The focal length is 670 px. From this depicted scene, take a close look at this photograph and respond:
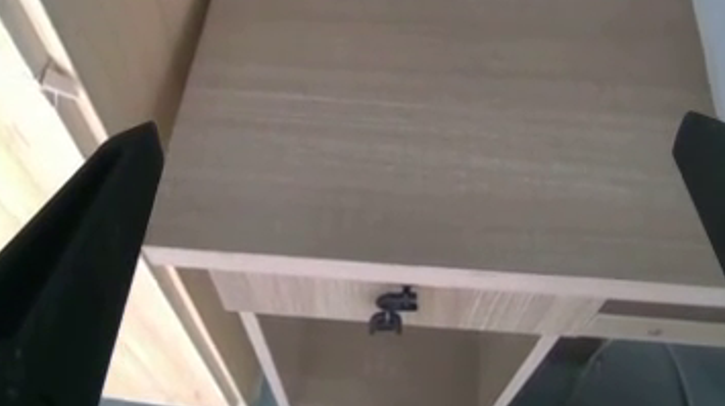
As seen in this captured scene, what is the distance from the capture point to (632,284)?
0.430 meters

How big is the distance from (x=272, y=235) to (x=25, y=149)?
16.5 cm

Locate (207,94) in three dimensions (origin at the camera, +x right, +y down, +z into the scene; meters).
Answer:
(-0.115, -0.080, 0.497)

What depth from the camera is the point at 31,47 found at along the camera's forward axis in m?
0.349

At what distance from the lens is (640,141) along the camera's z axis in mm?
487

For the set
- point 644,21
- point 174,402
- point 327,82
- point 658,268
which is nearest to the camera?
point 658,268

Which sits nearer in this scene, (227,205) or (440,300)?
(227,205)

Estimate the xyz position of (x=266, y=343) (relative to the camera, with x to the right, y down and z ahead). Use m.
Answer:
(-0.098, 0.145, 0.698)

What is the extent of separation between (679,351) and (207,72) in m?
0.970

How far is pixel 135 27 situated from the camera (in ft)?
1.472

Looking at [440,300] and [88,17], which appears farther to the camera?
[440,300]

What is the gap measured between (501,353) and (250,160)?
0.481 m

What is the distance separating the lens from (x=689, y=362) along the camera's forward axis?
1132 mm

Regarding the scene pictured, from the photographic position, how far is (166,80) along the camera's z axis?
1.704 ft

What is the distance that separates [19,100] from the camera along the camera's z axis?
1.240 ft

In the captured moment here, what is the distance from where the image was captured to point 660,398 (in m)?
1.101

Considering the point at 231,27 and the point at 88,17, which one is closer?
the point at 88,17

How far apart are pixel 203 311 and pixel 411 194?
338 mm

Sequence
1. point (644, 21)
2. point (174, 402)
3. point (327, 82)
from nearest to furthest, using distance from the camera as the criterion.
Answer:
1. point (327, 82)
2. point (644, 21)
3. point (174, 402)

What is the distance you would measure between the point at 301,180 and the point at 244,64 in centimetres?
11.6

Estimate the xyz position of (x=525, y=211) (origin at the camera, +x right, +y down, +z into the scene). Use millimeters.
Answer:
(109, 6, 453)

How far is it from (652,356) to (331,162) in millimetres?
887

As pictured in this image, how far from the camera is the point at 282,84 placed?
0.504 metres
